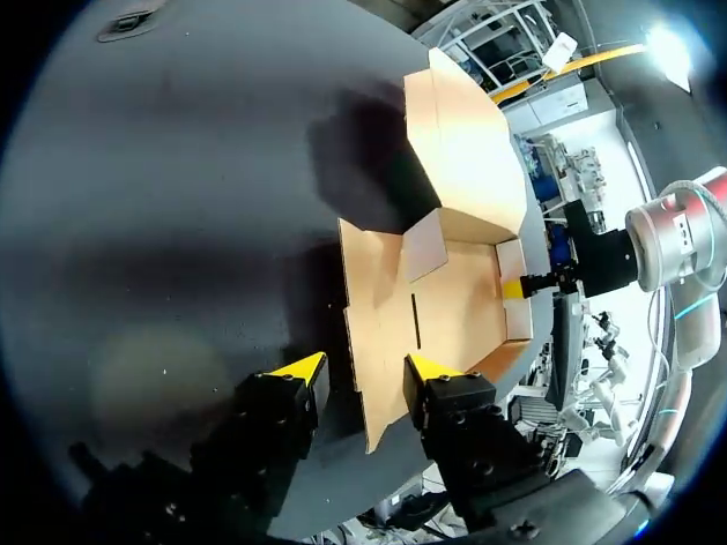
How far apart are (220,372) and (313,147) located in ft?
0.49

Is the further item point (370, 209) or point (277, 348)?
point (370, 209)

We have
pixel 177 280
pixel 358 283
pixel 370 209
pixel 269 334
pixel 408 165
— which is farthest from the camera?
pixel 408 165

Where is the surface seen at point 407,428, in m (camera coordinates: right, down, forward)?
(0.035, 0.126, 0.165)

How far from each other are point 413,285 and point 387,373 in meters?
0.07

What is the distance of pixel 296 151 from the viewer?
0.14m

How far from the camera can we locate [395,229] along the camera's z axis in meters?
0.18

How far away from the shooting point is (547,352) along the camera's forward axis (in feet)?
9.45

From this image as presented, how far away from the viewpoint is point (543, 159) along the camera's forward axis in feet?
10.39

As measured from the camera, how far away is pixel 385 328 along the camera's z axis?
15.8 cm

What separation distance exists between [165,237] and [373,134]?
17.7 cm

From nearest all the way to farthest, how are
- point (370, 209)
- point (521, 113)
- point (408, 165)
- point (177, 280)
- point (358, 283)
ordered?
point (177, 280)
point (358, 283)
point (370, 209)
point (408, 165)
point (521, 113)

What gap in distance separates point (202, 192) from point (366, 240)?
0.10 m

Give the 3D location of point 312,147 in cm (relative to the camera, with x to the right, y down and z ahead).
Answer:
(-3.5, -8.6, 14.9)

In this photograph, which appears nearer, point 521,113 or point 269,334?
point 269,334

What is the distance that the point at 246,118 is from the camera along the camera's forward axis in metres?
0.12

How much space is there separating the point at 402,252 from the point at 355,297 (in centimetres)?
6.2

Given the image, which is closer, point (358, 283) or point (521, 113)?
point (358, 283)

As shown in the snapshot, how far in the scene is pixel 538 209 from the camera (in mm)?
585

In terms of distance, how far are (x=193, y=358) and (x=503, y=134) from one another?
0.36 metres

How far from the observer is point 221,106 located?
4.35 inches

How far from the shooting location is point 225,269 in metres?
0.11

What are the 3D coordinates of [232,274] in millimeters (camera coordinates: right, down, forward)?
(-66, 1, 111)
